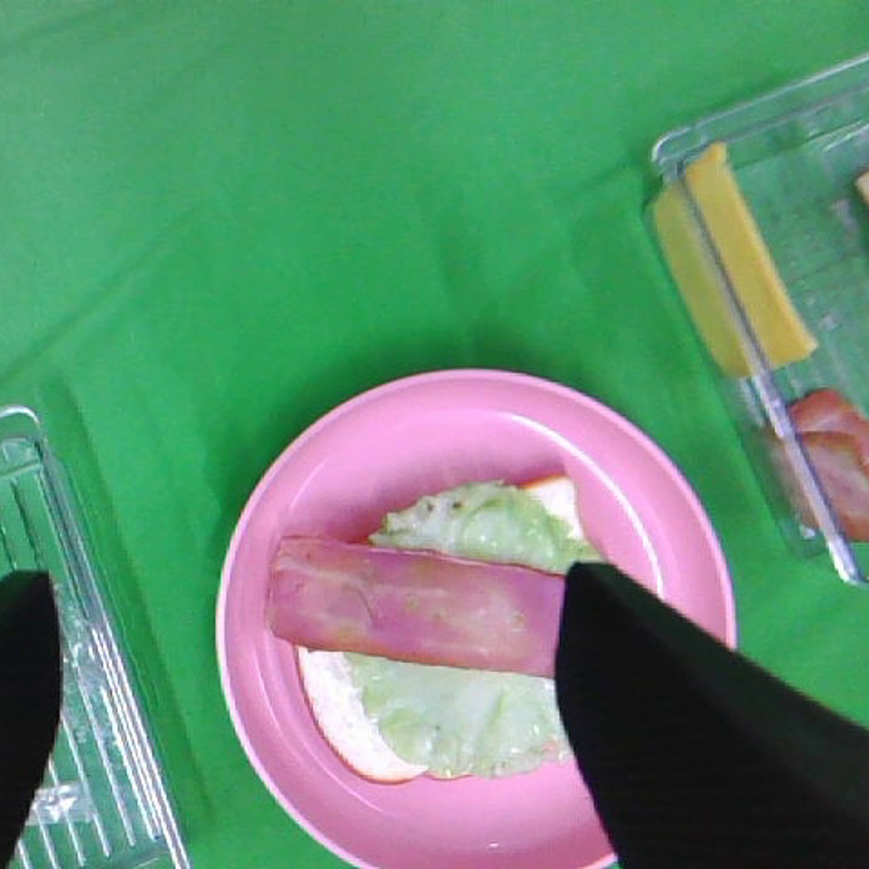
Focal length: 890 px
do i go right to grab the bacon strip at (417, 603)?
yes
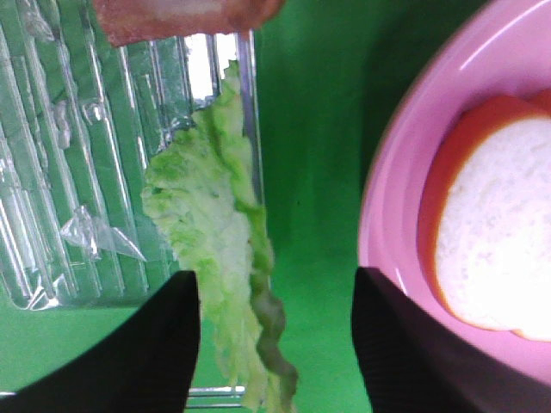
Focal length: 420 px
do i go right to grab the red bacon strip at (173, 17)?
no
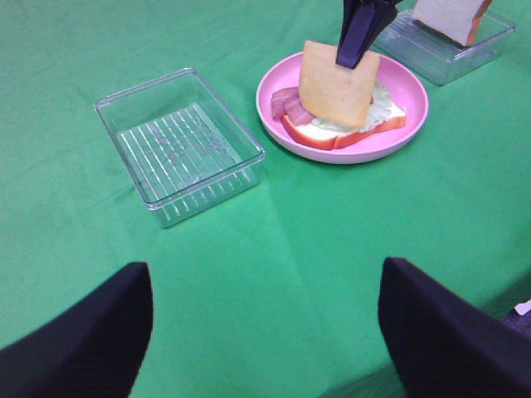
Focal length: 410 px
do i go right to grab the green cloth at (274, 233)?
yes
